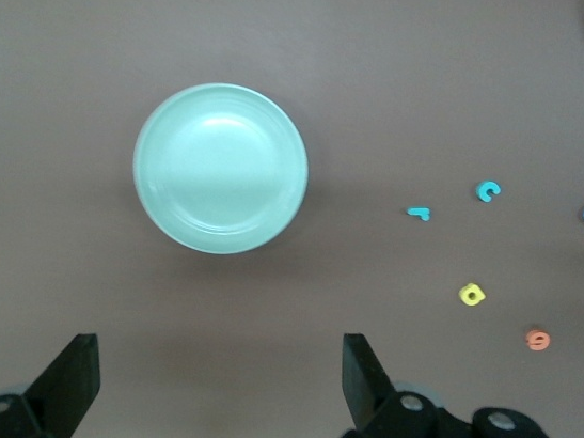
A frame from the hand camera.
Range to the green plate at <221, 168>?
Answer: 49.7 cm
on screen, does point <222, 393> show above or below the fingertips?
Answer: below
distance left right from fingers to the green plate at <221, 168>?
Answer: 2.2 cm left
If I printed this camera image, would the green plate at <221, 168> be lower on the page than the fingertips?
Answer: no
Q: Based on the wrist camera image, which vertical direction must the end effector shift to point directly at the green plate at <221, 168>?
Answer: up
